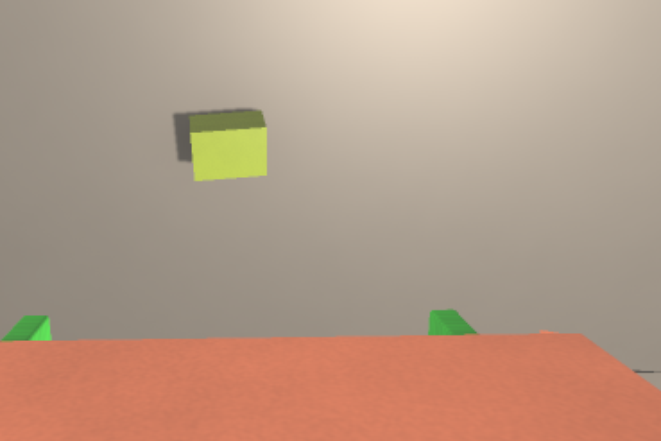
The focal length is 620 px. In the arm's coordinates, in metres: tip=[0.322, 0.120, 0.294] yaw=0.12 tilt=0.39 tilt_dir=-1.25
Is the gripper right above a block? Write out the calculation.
Block: pixel (228, 146)
Spot straight below the gripper: (201, 36)
Offset right in the image ≈ 0.013 m
Offset up in the image ≈ -0.055 m
Image right, in the arm's axes = (cos(yaw), sin(yaw)) = (cos(0.12), sin(0.12)) = (0.993, 0.120)
Image up, in the arm's axes = (-sin(yaw), cos(yaw)) = (-0.120, 0.993)
Move = offset right × image right + offset up × image up = 0.013 × (0.993, 0.120) + (-0.055) × (-0.120, 0.993) = (0.020, -0.053) m
Target = tip + move = (0.322, 0.120) + (0.020, -0.053) = (0.342, 0.067) m
Distance to move = √(0.020² + (-0.053)²) = 0.057 m
Lined up (within 0.02 m)? 0.057 ≥ 0.02, so no
